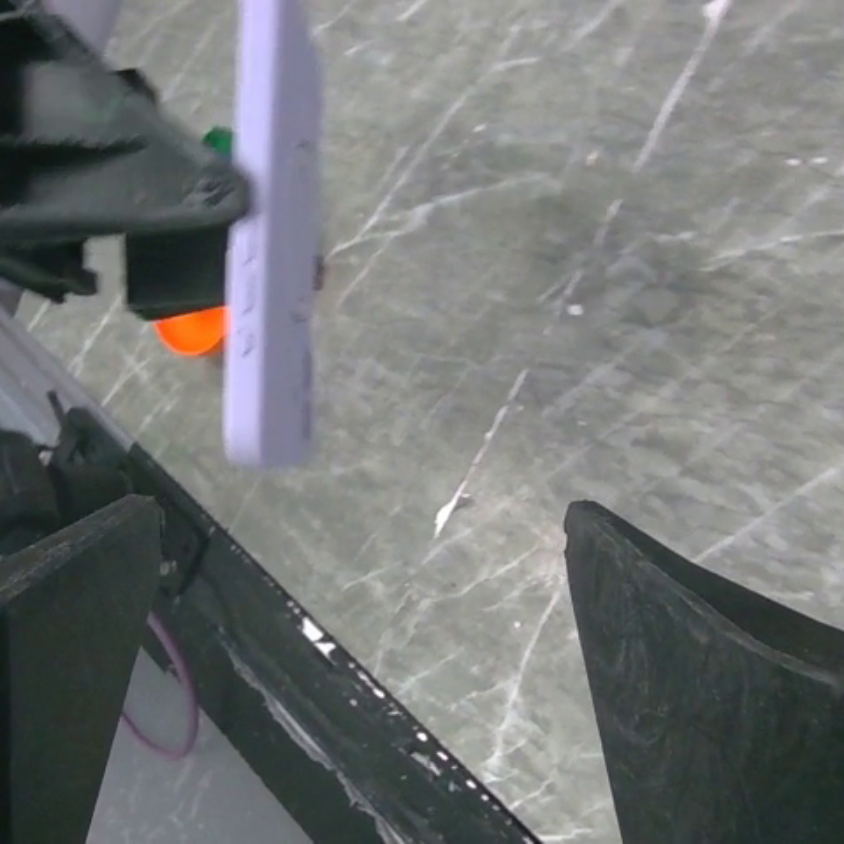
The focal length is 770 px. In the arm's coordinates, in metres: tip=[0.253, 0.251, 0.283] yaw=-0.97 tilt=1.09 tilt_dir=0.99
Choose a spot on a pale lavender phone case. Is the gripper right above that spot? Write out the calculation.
Pale lavender phone case: pixel (278, 88)
Spot straight below the gripper: (709, 500)
Gap right in the picture ≈ -0.053 m
Gap up in the picture ≈ 0.117 m
Picture right, in the arm's axes = (cos(yaw), sin(yaw)) = (cos(-0.97), sin(-0.97)) = (0.565, -0.825)
Picture up, in the arm's axes = (-sin(yaw), cos(yaw)) = (0.825, 0.565)
Move = gap right × picture right + gap up × picture up = -0.053 × (0.565, -0.825) + 0.117 × (0.825, 0.565) = (0.067, 0.110) m
Goal = tip + move = (0.253, 0.251) + (0.067, 0.110) = (0.320, 0.361) m
Distance to move = √(0.067² + 0.110²) = 0.129 m
Lined up (within 0.02 m)? 0.129 ≥ 0.02, so no
